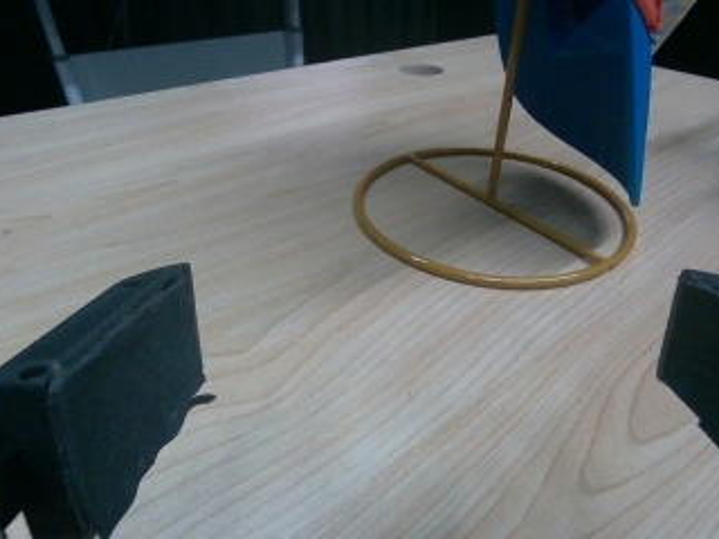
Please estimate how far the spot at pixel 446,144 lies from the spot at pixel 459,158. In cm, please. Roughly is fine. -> 3 centimeters
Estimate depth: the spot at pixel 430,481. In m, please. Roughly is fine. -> 0.15 meters
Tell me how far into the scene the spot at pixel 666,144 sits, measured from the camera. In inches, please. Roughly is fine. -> 14 inches
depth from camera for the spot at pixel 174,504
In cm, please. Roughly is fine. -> 14 centimeters
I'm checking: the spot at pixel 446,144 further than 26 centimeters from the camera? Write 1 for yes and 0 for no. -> 1
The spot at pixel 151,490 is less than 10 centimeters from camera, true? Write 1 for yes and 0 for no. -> 0
